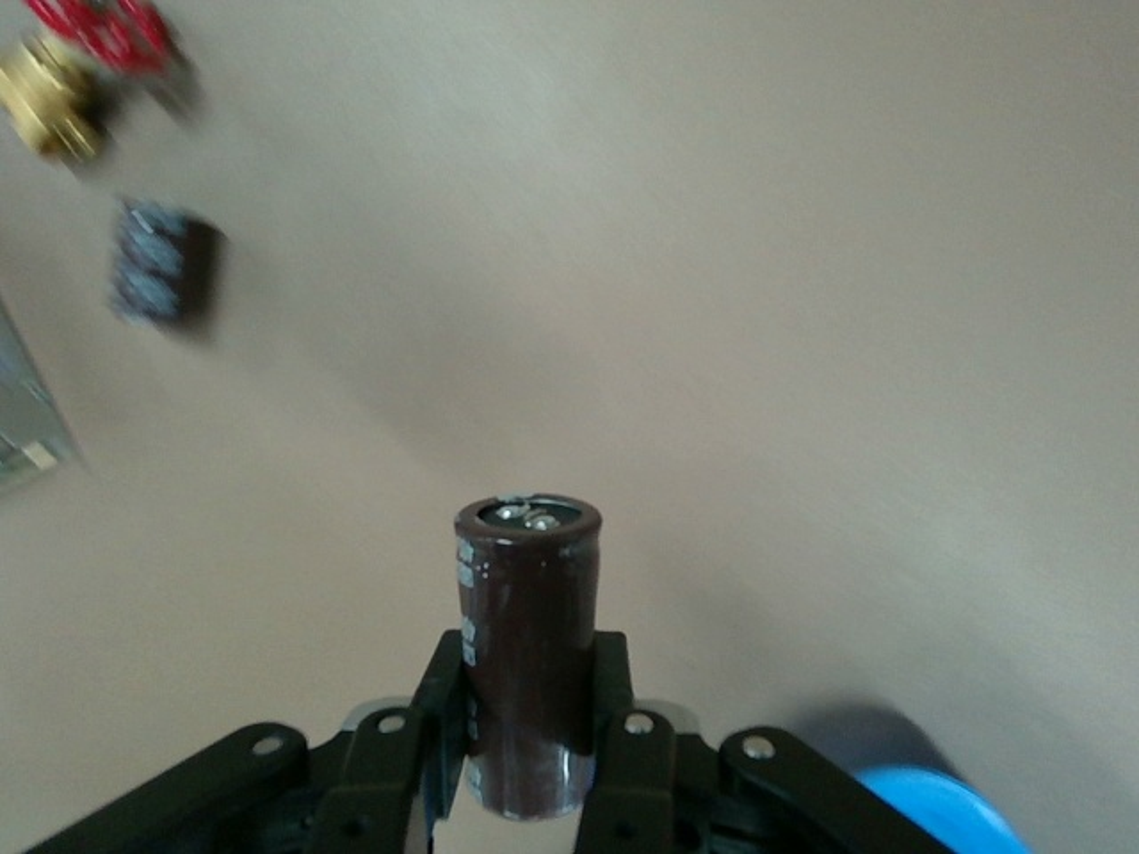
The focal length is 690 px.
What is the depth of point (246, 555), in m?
0.313
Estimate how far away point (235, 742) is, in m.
0.110
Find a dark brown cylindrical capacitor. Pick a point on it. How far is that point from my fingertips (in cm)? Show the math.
Where the fingertips would meet: at (531, 695), depth ≈ 16.4 cm
Dark brown cylindrical capacitor: at (527, 547), depth ≈ 12.6 cm
Forward = object depth - fingertip depth = 12.6 - 16.4 = -3.8 cm
Right of the fingertips ≈ 0.2 cm
Down from the fingertips ≈ -4.2 cm
Total distance = sqrt(forward^2 + right^2 + down^2) = sqrt((-3.8)^2 + 0.2^2 + (-4.2)^2) = 5.7 cm
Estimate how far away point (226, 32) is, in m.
0.281
